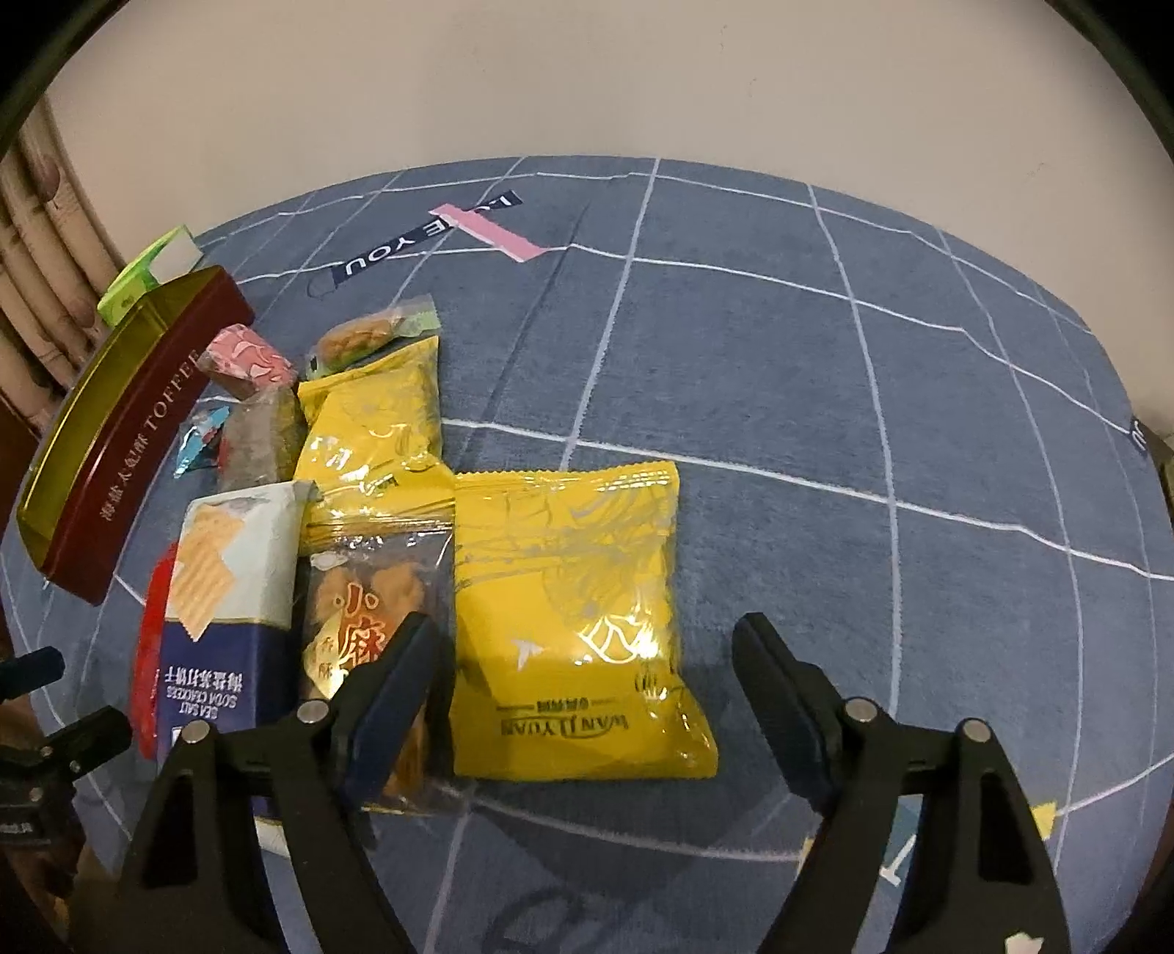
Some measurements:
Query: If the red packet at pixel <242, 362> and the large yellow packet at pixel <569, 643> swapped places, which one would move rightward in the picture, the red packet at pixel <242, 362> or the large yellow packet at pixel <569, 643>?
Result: The red packet
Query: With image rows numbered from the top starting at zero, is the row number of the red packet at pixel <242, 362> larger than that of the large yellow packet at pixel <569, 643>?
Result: No
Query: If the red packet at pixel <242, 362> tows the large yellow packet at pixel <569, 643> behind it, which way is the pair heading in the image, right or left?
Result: Left
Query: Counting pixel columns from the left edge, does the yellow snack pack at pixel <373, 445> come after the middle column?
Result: No
